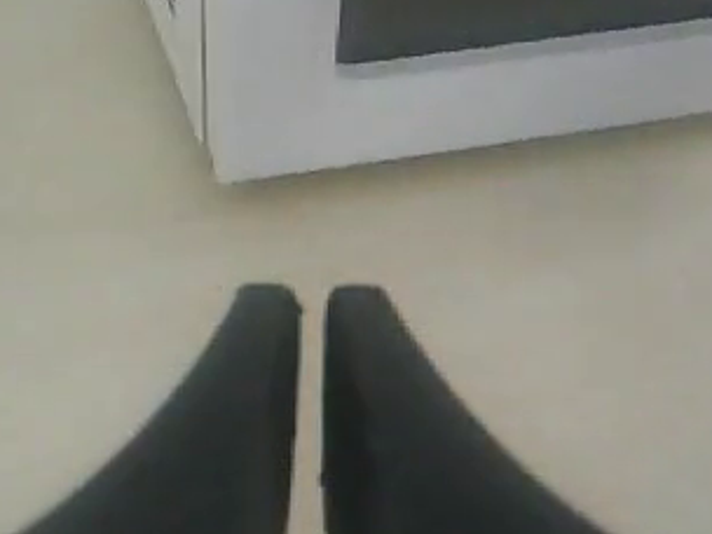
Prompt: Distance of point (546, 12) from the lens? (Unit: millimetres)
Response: 513 mm.

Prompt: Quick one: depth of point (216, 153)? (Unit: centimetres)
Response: 52.2 cm.

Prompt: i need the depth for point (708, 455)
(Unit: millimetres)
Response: 487 mm.

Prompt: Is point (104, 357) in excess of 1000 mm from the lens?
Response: Nope.

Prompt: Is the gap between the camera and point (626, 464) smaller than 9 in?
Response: Nope.

